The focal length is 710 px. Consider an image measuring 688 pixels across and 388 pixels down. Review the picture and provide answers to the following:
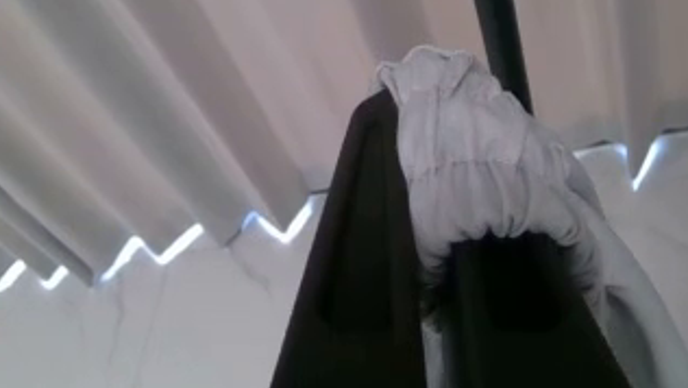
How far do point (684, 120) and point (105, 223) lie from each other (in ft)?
4.417

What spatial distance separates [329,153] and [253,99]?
22.0cm

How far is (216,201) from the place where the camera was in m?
1.655

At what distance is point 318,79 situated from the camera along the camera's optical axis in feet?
4.559

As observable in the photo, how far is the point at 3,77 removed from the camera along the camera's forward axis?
1343 millimetres

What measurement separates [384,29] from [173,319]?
2.780ft

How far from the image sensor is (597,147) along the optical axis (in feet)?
4.998

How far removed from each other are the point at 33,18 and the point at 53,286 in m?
0.855

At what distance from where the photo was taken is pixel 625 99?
133.0 centimetres

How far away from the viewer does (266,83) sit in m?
1.411

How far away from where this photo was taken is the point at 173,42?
4.220ft

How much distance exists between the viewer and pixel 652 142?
146.0 cm

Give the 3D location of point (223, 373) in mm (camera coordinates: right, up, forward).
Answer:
(-253, -376, 1516)

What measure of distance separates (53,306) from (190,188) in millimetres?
518

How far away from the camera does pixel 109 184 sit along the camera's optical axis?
1.605m

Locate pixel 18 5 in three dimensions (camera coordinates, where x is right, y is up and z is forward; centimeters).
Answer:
(-56.8, 32.9, 119.9)

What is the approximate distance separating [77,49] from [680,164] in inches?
48.09

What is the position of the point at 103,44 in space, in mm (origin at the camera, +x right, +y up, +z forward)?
(-449, 278, 1292)
